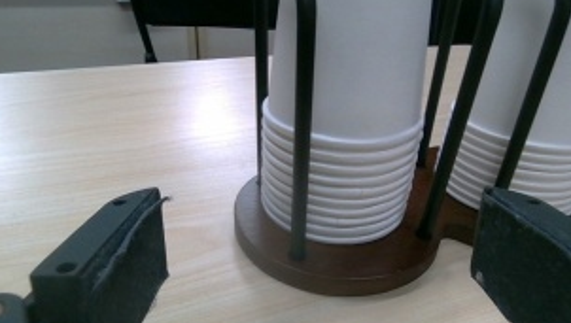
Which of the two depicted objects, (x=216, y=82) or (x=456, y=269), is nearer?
(x=456, y=269)

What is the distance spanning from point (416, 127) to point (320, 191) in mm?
50

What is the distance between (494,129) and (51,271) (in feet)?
0.653

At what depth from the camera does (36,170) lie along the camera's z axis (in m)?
0.260

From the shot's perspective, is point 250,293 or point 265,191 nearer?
point 250,293

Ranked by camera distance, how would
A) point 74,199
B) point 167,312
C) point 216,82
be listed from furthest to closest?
point 216,82, point 74,199, point 167,312

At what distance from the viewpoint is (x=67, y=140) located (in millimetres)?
300

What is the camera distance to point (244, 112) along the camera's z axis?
1.197 feet

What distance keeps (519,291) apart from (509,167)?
0.407 feet

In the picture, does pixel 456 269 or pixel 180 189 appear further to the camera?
pixel 180 189

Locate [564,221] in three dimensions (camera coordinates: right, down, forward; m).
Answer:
(0.055, 0.012, 0.080)

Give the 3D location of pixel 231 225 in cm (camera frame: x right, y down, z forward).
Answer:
(-2.9, 3.5, 21.8)

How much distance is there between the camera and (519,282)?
0.082 meters

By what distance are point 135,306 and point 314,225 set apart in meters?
0.115

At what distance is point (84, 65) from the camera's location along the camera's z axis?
141.3cm

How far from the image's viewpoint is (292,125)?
0.569 feet

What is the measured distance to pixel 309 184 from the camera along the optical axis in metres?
0.176

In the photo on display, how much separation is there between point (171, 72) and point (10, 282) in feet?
1.077

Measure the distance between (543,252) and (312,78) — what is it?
0.092m

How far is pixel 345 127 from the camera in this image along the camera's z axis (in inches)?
6.47

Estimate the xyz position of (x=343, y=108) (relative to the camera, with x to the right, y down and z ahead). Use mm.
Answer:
(22, -20, 162)

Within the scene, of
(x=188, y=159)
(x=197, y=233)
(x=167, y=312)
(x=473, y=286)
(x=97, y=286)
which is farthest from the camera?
(x=188, y=159)

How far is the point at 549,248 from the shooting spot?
0.074 meters
